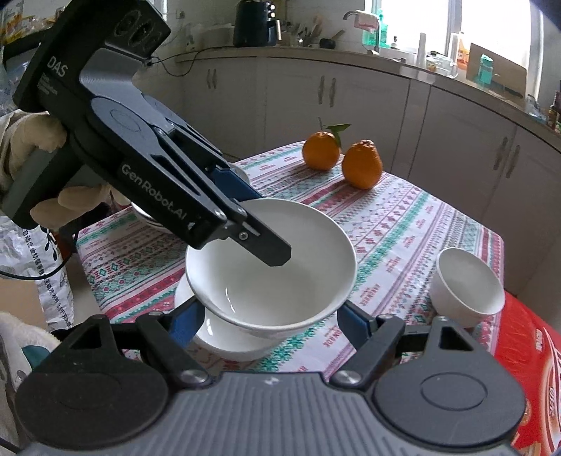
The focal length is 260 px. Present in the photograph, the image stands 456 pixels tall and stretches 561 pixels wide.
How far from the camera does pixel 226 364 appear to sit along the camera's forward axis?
0.217 metres

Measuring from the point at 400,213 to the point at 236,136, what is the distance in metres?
1.378

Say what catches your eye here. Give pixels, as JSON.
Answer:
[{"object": "white dish", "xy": [224, 340]}, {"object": "bag", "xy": [21, 246]}]

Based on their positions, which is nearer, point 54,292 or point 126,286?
point 126,286

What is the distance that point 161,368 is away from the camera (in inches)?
2.48

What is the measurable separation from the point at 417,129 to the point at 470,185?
31.3cm

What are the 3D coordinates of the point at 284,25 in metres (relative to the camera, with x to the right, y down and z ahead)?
(0.090, -1.463, 1.329)

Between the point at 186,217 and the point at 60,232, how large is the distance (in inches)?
42.88

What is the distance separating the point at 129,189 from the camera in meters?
0.087

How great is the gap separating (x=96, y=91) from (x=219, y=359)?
0.224 meters

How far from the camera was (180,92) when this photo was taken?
1.645m

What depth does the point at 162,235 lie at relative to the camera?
347 millimetres

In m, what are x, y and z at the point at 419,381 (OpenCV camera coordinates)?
(0.036, 0.035, 0.050)

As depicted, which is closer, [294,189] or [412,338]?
[412,338]

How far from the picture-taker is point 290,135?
4.298 ft

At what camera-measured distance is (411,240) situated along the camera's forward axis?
0.370 meters

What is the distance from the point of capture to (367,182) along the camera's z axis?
0.456 meters

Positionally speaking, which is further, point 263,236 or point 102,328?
point 263,236
